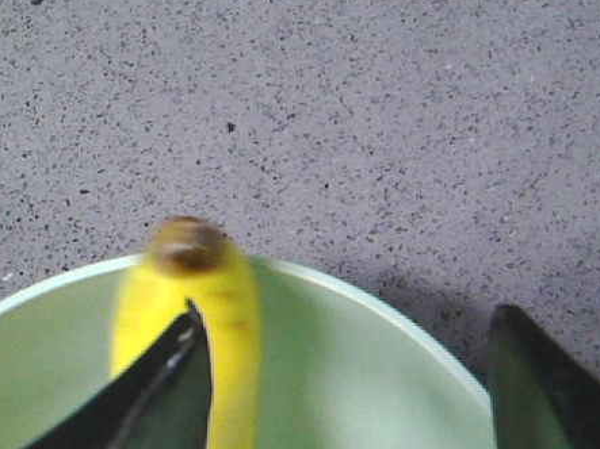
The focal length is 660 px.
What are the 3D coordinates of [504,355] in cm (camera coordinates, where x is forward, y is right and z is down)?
(10.1, 3.1, 2.0)

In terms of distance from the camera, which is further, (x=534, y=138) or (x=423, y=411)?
(x=534, y=138)

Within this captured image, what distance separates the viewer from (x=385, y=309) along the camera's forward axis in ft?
0.574

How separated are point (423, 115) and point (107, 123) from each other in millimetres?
146

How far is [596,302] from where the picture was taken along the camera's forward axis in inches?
10.35

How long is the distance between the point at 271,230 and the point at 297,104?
6.3cm

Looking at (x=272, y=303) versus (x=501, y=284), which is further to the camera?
(x=501, y=284)

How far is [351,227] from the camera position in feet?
0.925

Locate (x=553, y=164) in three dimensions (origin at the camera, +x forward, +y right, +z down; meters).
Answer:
(0.285, 0.111, -0.026)

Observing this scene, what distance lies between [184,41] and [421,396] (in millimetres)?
216

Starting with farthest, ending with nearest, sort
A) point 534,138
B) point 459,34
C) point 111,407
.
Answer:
point 459,34, point 534,138, point 111,407

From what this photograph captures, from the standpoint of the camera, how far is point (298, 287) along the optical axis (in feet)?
0.599

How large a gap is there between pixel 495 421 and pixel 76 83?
272 millimetres

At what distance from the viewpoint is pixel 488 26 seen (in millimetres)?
313

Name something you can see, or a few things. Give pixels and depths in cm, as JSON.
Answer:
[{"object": "bowl", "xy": [350, 407], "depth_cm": 22.0}]

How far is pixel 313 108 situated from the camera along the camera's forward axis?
0.304 meters

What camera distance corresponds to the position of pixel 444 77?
0.305 m

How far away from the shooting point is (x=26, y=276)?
0.945 feet
